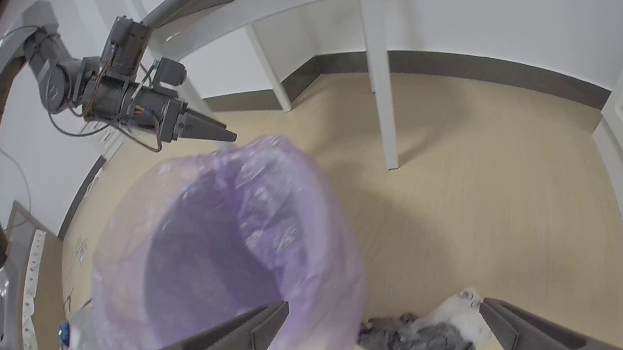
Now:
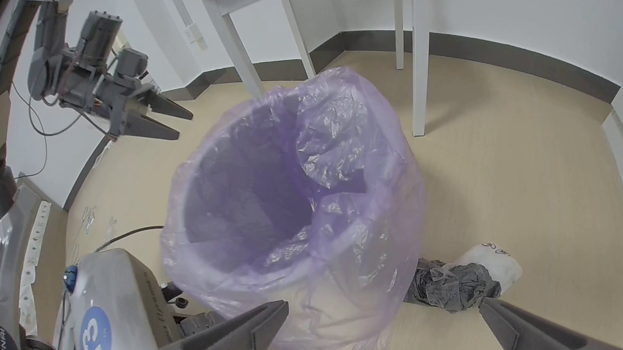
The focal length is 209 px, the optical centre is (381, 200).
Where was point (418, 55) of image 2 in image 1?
[379, 86]
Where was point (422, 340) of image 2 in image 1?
out of view
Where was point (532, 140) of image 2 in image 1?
[516, 161]
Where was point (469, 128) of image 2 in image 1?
[447, 155]
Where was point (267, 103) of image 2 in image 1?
[213, 167]
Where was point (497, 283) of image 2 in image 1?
[470, 343]
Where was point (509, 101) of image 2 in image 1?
[490, 119]
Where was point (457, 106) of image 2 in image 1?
[434, 130]
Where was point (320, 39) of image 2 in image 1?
[293, 66]
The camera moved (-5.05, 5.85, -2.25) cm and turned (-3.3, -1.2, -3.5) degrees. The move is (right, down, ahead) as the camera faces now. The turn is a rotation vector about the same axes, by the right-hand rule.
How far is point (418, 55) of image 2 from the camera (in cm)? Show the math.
In image 1: (379, 86)
Lens distortion: too large to triangulate
Estimated depth: about 32.6 cm
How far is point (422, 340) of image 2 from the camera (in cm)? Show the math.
In image 1: out of view, so can't triangulate
Estimated depth: about 28.2 cm
